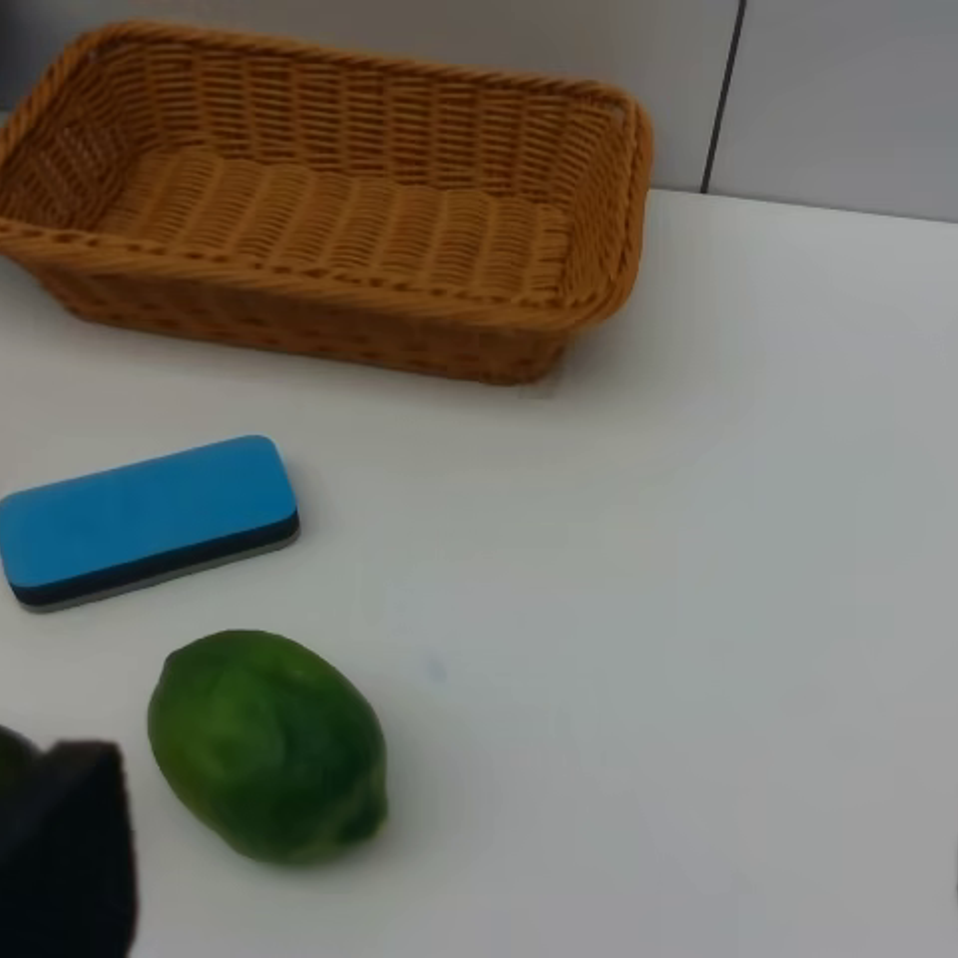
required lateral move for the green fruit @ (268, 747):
left
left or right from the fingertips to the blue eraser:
left
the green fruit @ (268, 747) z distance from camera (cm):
36
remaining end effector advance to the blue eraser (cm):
32
